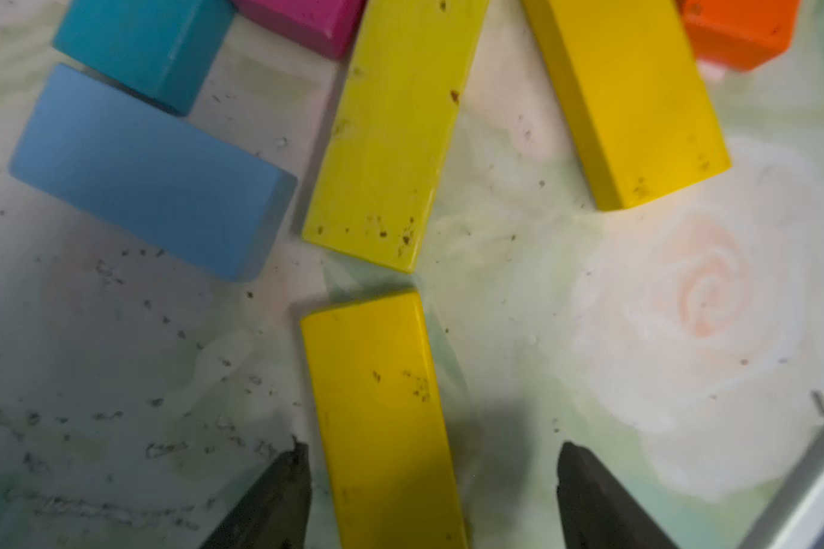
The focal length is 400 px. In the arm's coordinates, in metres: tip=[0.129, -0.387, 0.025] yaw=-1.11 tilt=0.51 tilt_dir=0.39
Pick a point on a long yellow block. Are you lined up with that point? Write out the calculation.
Long yellow block: at (368, 346)
Spot straight below the gripper: (436, 442)
Gap right in the picture ≈ -0.016 m
Gap up in the picture ≈ 0.021 m
Picture right, in the arm's axes = (cos(yaw), sin(yaw)) = (cos(-1.11), sin(-1.11)) = (0.445, -0.896)
Picture up, in the arm's axes = (-sin(yaw), cos(yaw)) = (0.896, 0.445)
Move = gap right × picture right + gap up × picture up = -0.016 × (0.445, -0.896) + 0.021 × (0.896, 0.445) = (0.012, 0.024) m
Target = tip + move = (0.129, -0.387) + (0.012, 0.024) = (0.141, -0.363) m
Distance to move = √(0.012² + 0.024²) = 0.027 m
Lined up (within 0.02 m)? 0.027 ≥ 0.02, so no
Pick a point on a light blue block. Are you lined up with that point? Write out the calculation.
Light blue block: at (107, 154)
Spot straight below the gripper: (436, 442)
Gap right in the picture ≈ -0.076 m
Gap up in the picture ≈ 0.065 m
Picture right, in the arm's axes = (cos(yaw), sin(yaw)) = (cos(-1.11), sin(-1.11)) = (0.445, -0.896)
Picture up, in the arm's axes = (-sin(yaw), cos(yaw)) = (0.896, 0.445)
Move = gap right × picture right + gap up × picture up = -0.076 × (0.445, -0.896) + 0.065 × (0.896, 0.445) = (0.024, 0.097) m
Target = tip + move = (0.129, -0.387) + (0.024, 0.097) = (0.153, -0.290) m
Distance to move = √(0.024² + 0.097²) = 0.100 m
Lined up (within 0.02 m)? 0.100 ≥ 0.02, so no
